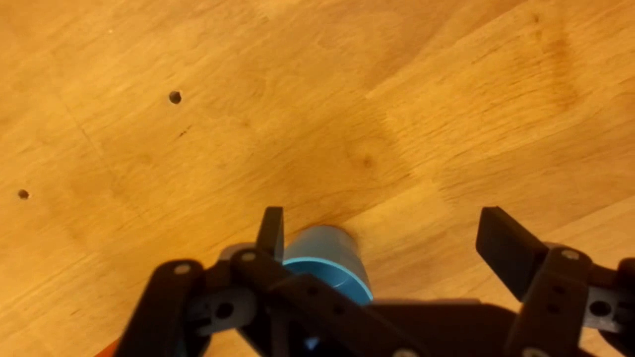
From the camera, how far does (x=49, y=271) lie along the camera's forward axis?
320mm

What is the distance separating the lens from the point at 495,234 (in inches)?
5.80

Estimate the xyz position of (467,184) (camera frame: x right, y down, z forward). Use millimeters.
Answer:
(107, 3, 263)

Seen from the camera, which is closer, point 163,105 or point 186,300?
point 186,300

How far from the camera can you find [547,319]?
80 millimetres

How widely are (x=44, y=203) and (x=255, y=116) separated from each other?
19.8 cm

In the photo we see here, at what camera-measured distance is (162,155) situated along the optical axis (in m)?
0.28

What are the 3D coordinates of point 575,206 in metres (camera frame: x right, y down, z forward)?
(0.182, 0.019, 0.259)

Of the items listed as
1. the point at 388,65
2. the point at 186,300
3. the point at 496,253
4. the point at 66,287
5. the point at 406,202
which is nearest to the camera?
the point at 186,300

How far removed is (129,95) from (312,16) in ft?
0.49

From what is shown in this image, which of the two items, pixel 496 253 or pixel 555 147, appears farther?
pixel 555 147

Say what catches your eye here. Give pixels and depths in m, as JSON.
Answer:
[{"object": "blue cup", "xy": [328, 243], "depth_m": 0.240}]

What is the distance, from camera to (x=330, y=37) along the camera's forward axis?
0.25 m

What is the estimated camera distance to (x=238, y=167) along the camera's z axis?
0.28 metres

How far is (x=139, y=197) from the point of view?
294 millimetres

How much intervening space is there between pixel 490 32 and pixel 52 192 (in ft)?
1.17

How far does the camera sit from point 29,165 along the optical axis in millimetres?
298

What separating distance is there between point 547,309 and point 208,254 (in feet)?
0.85
